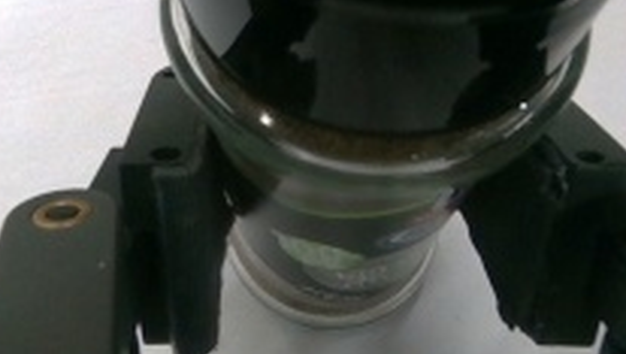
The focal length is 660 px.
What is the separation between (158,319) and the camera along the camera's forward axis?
0.07m

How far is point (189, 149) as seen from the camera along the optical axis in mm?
62

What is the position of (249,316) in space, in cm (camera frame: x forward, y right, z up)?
(12.9, -1.2, -2.7)

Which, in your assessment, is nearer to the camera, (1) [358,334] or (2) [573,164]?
(2) [573,164]

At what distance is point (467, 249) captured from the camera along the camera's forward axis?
5.32 inches

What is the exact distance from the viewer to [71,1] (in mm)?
158

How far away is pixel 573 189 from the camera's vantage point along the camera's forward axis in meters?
0.06

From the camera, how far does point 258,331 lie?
12.8 cm

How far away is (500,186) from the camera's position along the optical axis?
2.98 inches

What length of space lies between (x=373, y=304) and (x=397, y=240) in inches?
1.41

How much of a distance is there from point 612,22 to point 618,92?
1.9 cm

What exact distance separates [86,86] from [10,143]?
0.02 metres

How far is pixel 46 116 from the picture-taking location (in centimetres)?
14.5

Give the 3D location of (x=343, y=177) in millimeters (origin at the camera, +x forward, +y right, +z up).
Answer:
(53, 2, 0)

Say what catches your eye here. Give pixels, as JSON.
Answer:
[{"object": "small glass jar", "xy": [349, 246]}]

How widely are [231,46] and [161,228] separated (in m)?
0.02

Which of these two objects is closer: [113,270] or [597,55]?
[113,270]

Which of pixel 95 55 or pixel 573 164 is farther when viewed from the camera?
pixel 95 55
